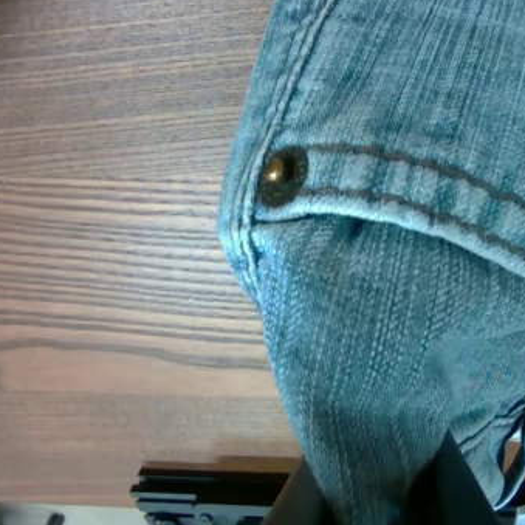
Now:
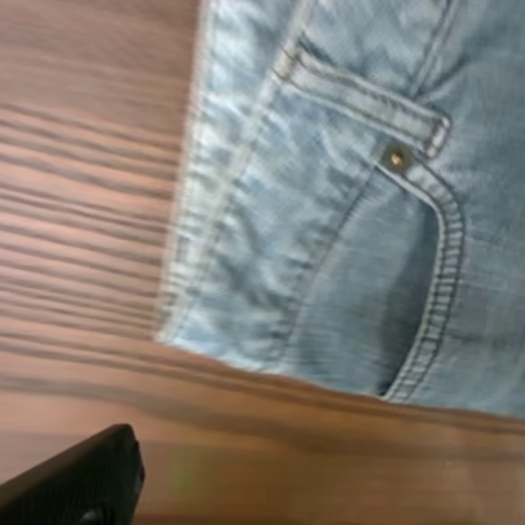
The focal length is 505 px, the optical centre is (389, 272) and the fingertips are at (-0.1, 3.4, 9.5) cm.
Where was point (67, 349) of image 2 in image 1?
[235, 334]
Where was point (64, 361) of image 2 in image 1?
[236, 343]
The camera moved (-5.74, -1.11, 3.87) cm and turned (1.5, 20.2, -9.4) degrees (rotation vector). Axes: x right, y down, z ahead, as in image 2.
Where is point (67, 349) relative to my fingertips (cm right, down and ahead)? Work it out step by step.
Match in image 1: (235, 334)
Lens distortion: small
Without the rotation = (235, 334) rotated by (-1.5, -20.2, 9.4) degrees = (-6, 313)
Shift in x = -6 - 67 = -73 px
Pixels from centre = -6 - 389 = -395 px
Depth = (focal length * move right - pixels from centre * move ahead) / shift = (505 * (-5.74) - (-395) * 3.87) / (-73) = (-2898.7 - (-1528.65)) / (-73) = -1370.05 / (-73) = 18.8 cm
Right of the camera = (x - centre x) * depth / focal length = (67 - 389) * 18.8 / 505 = -12.0 cm
Down from the camera = (y - centre y) * depth / focal length = (349 - 272) * 18.8 / 505 = 2.9 cm
Offset = (right, down, depth) - fingertips = (-12.0, 2.9, 18.8) - (-0.1, 3.4, 9.5) = (-11.9, -0.5, 9.3) cm
If I closed now, would that point be between the fingertips? no
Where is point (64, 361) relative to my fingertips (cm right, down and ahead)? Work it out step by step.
Match in image 1: (236, 343)
Lens distortion: small
Without the rotation = (236, 343) rotated by (-1.5, -20.2, 9.4) degrees = (-7, 324)
Shift in x = -7 - 64 = -71 px
Pixels from centre = -7 - 389 = -396 px
Depth = (focal length * move right - pixels from centre * move ahead) / shift = (505 * (-5.74) - (-396) * 3.87) / (-71) = (-2898.7 - (-1532.52)) / (-71) = -1366.18 / (-71) = 19.2 cm
Right of the camera ~ -12.5 cm
Down from the camera ~ 3.4 cm
Offset = (right, down, depth) - fingertips = (-12.5, 3.4, 19.2) - (-0.1, 3.4, 9.5) = (-12.4, 0.0, 9.7) cm
If I closed now, would that point be between the fingertips? no
